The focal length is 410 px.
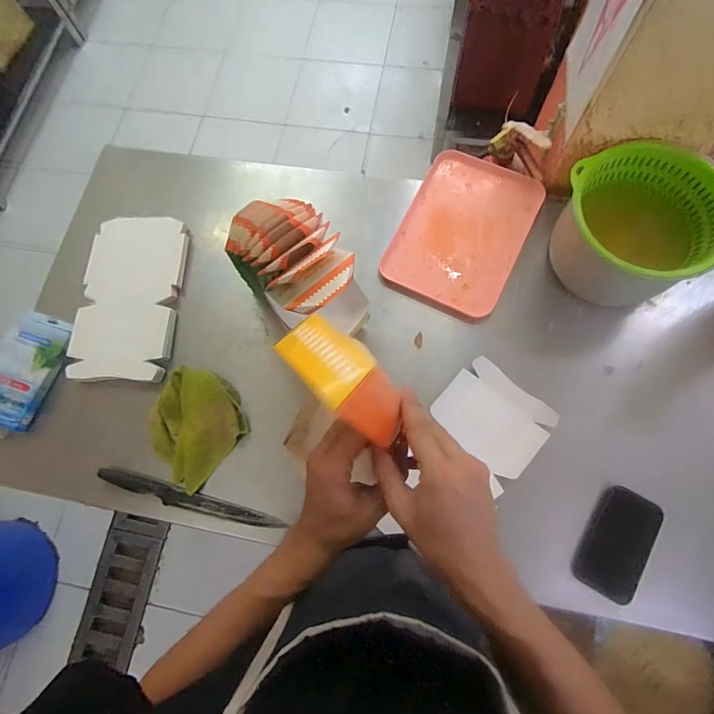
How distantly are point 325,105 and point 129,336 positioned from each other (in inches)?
69.80

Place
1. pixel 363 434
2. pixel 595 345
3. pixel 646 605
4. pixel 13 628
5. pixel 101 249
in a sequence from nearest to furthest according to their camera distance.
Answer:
pixel 363 434 < pixel 646 605 < pixel 595 345 < pixel 101 249 < pixel 13 628

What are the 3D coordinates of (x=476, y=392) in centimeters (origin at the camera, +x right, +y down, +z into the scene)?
(19.8, 5.9, 67.9)

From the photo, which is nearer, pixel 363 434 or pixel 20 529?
pixel 363 434

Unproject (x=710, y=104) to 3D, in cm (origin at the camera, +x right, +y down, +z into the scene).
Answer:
(50.3, -35.9, 58.7)

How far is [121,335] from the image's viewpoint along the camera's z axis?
788 mm

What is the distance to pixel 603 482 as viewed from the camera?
2.121ft

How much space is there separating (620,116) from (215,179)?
724 millimetres

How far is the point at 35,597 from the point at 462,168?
190.2cm

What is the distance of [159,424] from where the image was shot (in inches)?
27.33

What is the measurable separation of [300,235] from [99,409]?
0.538 metres

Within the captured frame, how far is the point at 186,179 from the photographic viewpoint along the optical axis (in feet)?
2.815

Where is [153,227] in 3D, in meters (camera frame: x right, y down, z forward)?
(-0.395, -0.252, 0.799)

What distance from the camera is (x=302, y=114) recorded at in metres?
2.023

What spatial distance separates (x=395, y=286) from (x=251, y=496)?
0.439 metres

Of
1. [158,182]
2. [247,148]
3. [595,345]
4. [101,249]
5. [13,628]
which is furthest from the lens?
[247,148]

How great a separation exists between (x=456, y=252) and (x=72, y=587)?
5.801ft

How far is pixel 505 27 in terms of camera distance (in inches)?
58.51

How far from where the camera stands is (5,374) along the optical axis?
2.423 feet

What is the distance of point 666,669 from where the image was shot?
106.5cm

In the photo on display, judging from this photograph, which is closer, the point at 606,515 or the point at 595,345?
the point at 606,515

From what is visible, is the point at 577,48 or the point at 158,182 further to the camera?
the point at 158,182

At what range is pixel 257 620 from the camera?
0.365 metres
